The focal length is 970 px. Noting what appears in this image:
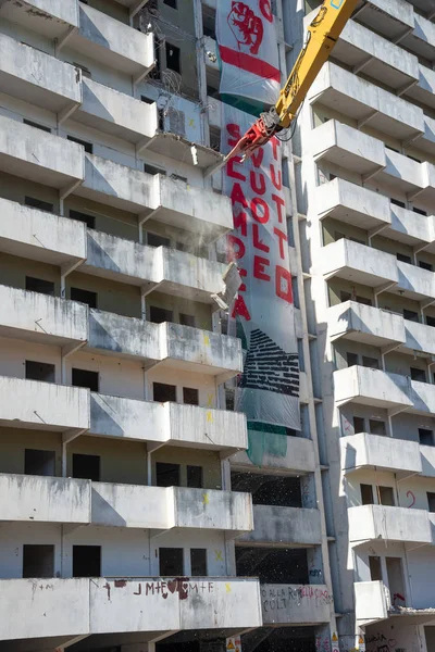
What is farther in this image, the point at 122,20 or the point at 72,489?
the point at 122,20

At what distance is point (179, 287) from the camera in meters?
37.7

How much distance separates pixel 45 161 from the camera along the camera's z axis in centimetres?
3422

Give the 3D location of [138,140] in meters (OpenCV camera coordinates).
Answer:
(-3.17, -7.46, 39.19)

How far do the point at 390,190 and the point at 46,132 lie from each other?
2159 cm

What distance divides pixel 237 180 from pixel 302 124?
654cm

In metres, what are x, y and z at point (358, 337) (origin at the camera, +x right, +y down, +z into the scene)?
(6.41, 0.52, 44.34)

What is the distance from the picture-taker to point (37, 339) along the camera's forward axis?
32.8 metres

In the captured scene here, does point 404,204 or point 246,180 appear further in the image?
point 404,204

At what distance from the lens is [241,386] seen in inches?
1565

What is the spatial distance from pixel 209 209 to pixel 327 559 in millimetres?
15430

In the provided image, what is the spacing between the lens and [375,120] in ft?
163

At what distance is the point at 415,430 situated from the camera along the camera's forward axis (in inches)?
1842

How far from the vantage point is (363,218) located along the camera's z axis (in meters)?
46.6

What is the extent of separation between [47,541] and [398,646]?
18.5 metres

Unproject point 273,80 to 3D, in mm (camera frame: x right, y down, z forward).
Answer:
(2625, -11495, 45688)

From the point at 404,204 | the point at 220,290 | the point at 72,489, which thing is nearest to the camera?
the point at 72,489

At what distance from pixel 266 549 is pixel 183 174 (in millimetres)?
16113

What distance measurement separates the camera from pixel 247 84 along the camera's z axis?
4444 centimetres

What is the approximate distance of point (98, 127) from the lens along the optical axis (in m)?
38.1

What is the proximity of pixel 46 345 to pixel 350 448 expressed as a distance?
1491 cm

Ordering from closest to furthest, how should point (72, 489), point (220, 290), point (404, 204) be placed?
1. point (72, 489)
2. point (220, 290)
3. point (404, 204)

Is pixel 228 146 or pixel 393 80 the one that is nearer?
pixel 228 146
